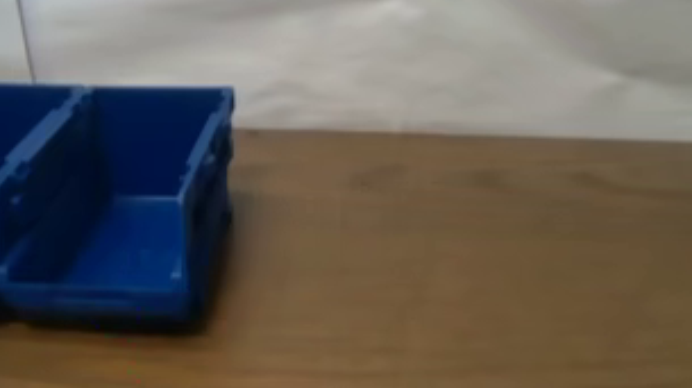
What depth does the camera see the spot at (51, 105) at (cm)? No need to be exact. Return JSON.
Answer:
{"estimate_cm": 48}
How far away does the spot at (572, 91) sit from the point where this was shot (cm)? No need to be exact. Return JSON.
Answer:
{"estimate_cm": 61}
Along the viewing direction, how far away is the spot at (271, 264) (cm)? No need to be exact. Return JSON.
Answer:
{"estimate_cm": 44}
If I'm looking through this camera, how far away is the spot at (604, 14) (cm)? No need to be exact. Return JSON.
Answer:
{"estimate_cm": 59}
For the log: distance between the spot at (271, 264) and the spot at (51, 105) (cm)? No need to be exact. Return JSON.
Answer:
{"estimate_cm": 18}
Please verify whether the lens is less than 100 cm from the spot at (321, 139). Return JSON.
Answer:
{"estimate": true}
